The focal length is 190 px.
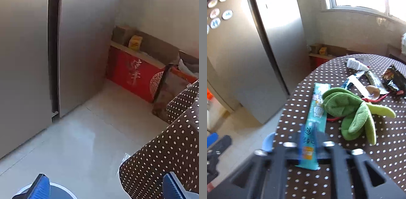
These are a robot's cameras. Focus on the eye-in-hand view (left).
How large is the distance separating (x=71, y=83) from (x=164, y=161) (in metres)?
0.838

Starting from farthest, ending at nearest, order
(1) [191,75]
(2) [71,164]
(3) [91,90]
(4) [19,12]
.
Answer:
(3) [91,90], (1) [191,75], (2) [71,164], (4) [19,12]

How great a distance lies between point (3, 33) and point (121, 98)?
964 mm

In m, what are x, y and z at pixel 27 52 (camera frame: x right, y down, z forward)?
(-0.284, -0.191, 0.700)

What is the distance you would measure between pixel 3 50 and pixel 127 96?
3.239 feet

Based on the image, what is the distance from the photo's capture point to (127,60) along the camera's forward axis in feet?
4.347

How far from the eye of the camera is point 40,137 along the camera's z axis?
3.315ft

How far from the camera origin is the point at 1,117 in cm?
74.1

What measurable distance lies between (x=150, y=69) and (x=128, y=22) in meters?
0.452

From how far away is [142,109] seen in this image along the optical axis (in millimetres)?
1314

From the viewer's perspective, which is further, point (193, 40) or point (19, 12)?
point (193, 40)

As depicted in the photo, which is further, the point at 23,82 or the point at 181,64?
the point at 181,64

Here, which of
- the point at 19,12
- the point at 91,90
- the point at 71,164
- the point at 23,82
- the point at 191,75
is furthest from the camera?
the point at 91,90

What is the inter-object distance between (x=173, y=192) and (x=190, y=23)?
1307mm

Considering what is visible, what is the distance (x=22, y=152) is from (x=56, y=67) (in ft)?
1.556

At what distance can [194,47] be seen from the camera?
3.838ft

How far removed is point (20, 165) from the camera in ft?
2.798

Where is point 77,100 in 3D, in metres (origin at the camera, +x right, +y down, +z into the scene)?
(-0.137, 0.003, 1.175)

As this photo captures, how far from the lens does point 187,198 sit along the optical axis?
7.9cm

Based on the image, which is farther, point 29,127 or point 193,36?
point 193,36

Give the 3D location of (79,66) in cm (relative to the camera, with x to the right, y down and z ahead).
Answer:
(-10.9, -18.4, 102.9)

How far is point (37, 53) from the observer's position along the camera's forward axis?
0.742m

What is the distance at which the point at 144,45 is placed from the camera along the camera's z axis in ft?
4.650
